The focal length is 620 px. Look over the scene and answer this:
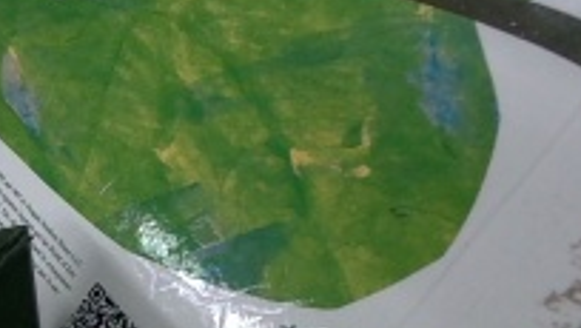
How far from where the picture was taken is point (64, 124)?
100 millimetres

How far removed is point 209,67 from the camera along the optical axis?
94 millimetres

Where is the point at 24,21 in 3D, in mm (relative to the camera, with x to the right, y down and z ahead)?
(-47, -25, 109)

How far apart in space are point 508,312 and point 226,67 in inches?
2.02

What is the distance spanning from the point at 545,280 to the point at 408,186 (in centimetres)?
1.9

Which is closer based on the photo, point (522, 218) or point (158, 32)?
point (522, 218)

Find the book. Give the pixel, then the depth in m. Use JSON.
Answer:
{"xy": [252, 129], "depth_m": 0.088}

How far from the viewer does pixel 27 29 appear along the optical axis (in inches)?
4.27

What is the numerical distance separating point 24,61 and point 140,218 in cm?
3.9

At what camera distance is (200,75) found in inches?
3.69

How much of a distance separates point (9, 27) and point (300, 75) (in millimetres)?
58

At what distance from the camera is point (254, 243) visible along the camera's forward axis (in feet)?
0.273

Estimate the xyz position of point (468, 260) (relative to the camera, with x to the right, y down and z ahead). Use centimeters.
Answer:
(2.1, 1.2, 7.3)

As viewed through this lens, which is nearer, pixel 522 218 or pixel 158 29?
pixel 522 218

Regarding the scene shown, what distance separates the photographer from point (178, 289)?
0.084 metres

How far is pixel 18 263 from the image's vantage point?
7.7 centimetres

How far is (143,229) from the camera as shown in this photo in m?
0.089
